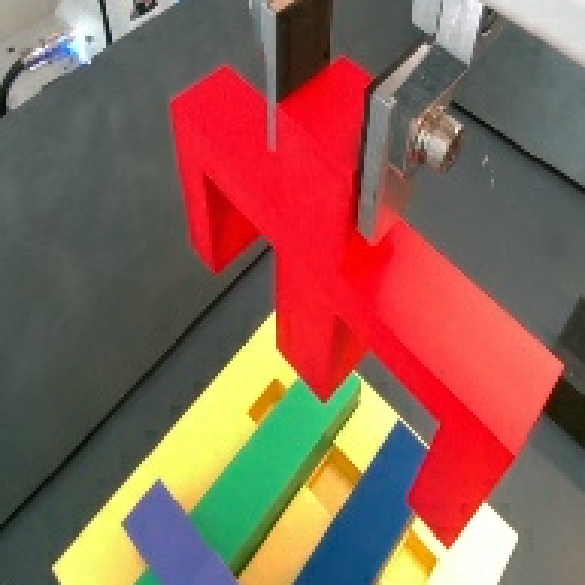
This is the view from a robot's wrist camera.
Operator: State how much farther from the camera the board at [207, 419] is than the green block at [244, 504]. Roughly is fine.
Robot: 2 inches
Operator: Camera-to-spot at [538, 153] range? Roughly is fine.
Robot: 22 inches
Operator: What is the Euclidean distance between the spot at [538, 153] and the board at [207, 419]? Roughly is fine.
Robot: 18 inches
